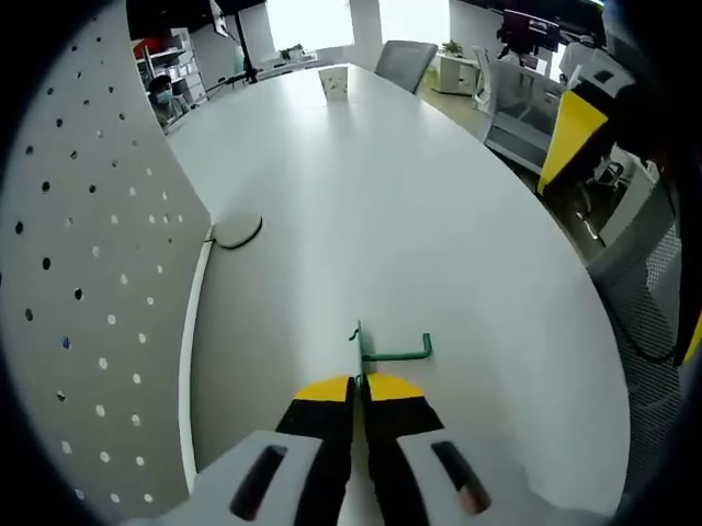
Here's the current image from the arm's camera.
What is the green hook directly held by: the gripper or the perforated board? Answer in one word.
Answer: Gripper
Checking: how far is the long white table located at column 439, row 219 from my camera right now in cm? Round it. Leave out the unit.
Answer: 19
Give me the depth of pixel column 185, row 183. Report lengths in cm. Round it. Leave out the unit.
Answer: 16
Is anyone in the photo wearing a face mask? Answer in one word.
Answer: Yes
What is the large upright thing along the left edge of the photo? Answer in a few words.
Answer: a perforated board
